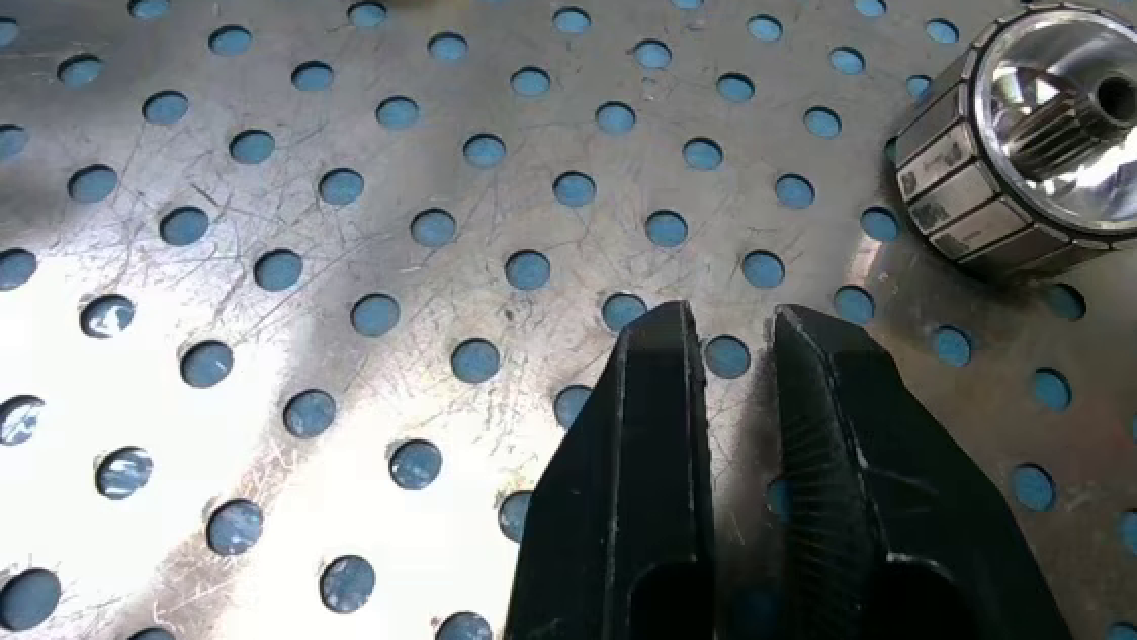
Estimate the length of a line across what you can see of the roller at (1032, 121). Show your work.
Actual size ≈ 3.3 cm
Endpoints: (988, 31), (1096, 249)
Size in pixels = sqrt((1096 - 988)^2 + (249 - 31)^2) = 243 px
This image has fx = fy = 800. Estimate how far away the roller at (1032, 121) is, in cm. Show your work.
Distance from the camera = focal length * actual size / size in pixels = 800 * 3.3 / 243 = 10.9 cm
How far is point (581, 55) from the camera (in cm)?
12.9
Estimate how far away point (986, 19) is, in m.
0.145
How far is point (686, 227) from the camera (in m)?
0.118
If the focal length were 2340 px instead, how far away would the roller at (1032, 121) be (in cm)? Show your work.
Distance from the camera = focal length * actual size / size in pixels = 2340 * 3.3 / 243 = 31.8 cm
